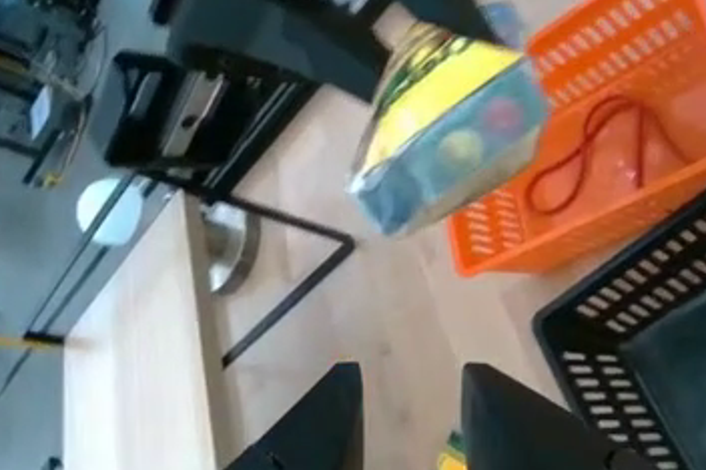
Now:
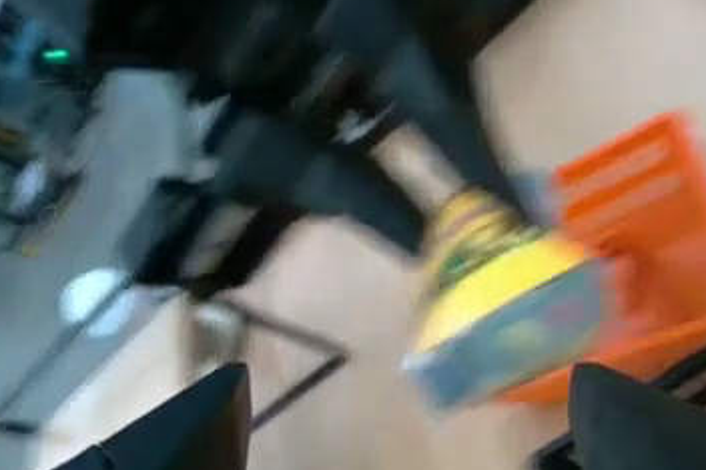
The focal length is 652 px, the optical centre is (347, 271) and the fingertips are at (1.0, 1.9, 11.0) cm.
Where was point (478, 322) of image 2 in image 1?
[414, 138]
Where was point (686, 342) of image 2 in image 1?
[685, 187]
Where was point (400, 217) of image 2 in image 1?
[356, 66]
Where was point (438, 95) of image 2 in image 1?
out of view
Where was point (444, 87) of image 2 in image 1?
out of view
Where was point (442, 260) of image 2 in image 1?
[384, 89]
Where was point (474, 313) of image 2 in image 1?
[410, 130]
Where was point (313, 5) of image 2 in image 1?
out of view
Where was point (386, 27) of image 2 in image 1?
out of view
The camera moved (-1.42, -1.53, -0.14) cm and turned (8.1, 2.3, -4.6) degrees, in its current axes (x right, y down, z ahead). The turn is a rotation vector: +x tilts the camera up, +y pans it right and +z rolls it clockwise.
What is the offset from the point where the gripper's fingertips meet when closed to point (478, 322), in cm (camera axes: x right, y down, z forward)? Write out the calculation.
Same point in image 1: (414, 138)
Lens distortion: small
With the camera's turn undone = (414, 138) rotated by (-8.1, -2.3, 4.6) degrees = (393, 237)
Disparity in x = 393 - 478 = -85 px
Pixels from centre = 393 - 347 = 46 px
Depth = (focal length × move right - pixels from centre × move ahead) / disparity = (652 × (-1.42) - 46 × (-0.14)) / (-85) = (-925.84 - (-6.44)) / (-85) = -919.4 / (-85) = 10.8 cm
Right of the camera = (x - centre x) × depth / focal length = (478 - 347) × 10.8 / 652 = 2.2 cm
Down from the camera = (y - centre y) × depth / focal length = (322 - 271) × 10.8 / 652 = 0.8 cm
From the fingertips = (right, down, depth) - fingertips = (2.2, 0.8, 10.8) - (1.0, 1.9, 11.0) = (1.2, -1.1, -0.2) cm
Between the fingers? maybe
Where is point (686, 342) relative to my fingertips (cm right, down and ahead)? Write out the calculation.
Same point in image 1: (685, 187)
Lens distortion: small
With the camera's turn undone = (685, 187) rotated by (-8.1, -2.3, 4.6) degrees = (653, 306)
Disparity in y = 306 - 342 = -36 px
Pixels from centre = 306 - 271 = 35 px
Depth = (focal length × move down - pixels from centre × move ahead) / disparity = (652 × (-1.53) - 35 × (-0.14)) / (-36) = (-997.56 - (-4.9)) / (-36) = -992.66 / (-36) = 27.6 cm
Right of the camera = (x - centre x) × depth / focal length = (686 - 347) × 27.6 / 652 = 14.4 cm
Down from the camera = (y - centre y) × depth / focal length = (342 - 271) × 27.6 / 652 = 3.0 cm
From the fingertips = (right, down, depth) - fingertips = (14.4, 3.0, 27.6) - (1.0, 1.9, 11.0) = (13.4, 1.1, 16.6) cm
Between the fingers? no
